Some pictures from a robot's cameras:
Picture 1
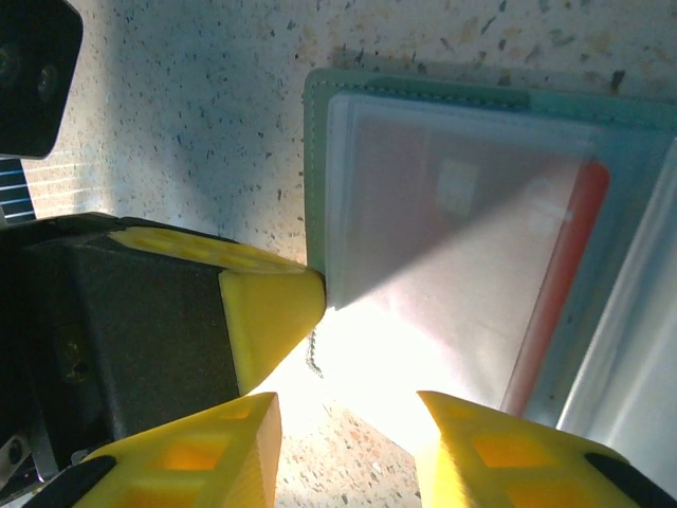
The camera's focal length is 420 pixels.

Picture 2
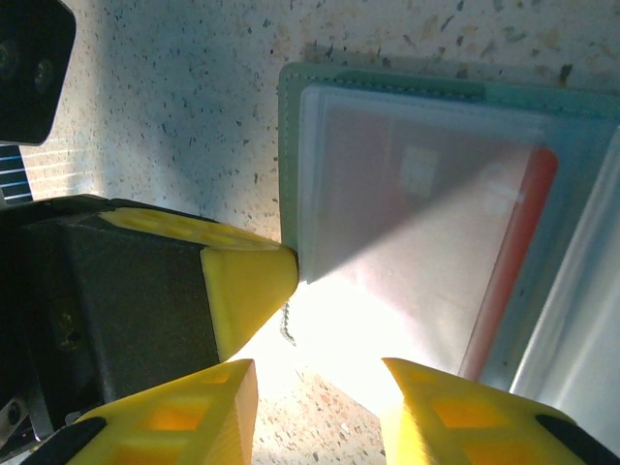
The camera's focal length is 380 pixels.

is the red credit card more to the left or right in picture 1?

Right

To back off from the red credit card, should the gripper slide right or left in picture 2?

Left

